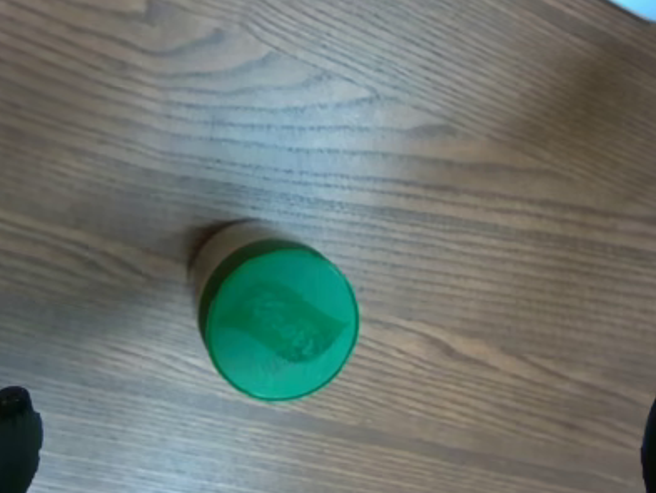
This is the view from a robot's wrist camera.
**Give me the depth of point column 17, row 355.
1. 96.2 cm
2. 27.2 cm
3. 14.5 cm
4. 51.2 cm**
2.

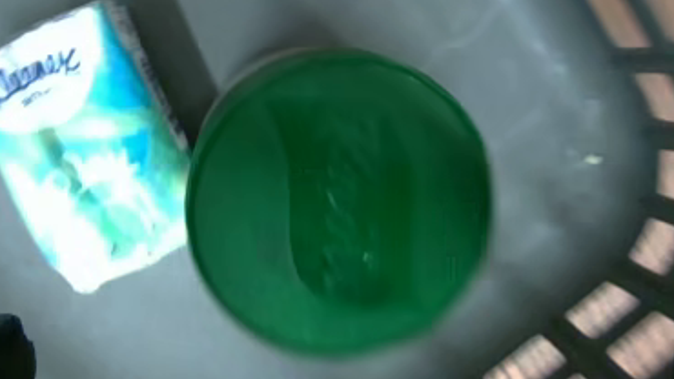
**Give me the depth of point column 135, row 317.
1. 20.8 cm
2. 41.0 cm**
1.

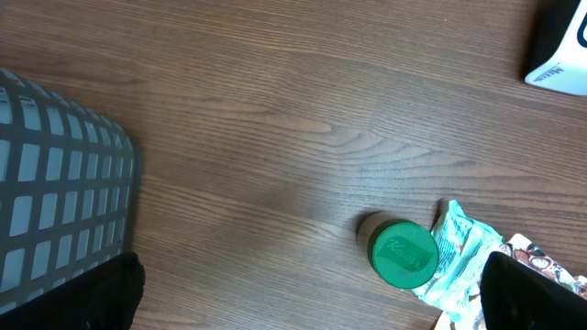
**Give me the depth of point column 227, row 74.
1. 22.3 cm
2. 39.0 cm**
2.

